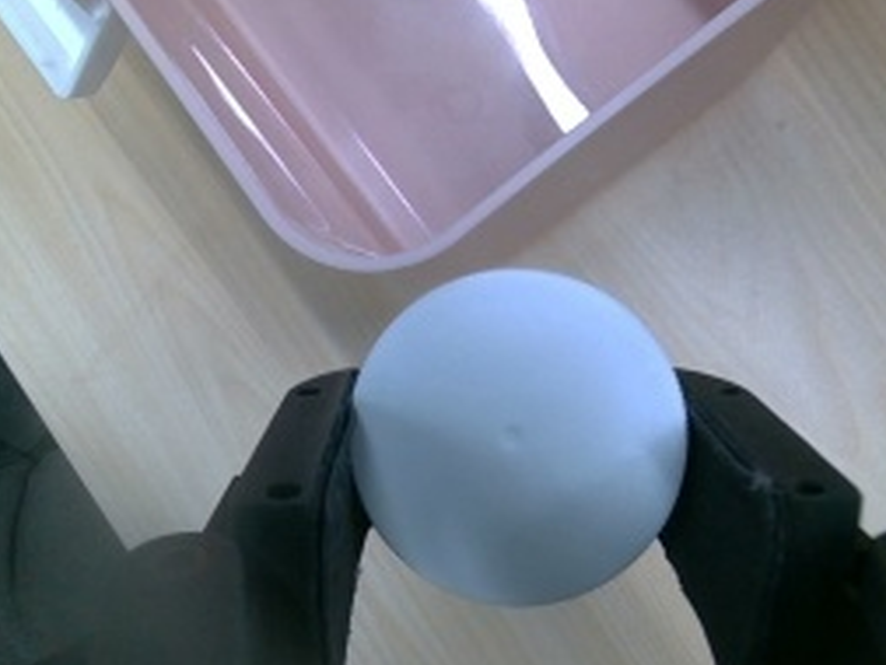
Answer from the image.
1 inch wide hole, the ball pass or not No
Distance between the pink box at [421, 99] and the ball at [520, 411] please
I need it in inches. It's about 8.1 inches.
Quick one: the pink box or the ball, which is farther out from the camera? I think the pink box.
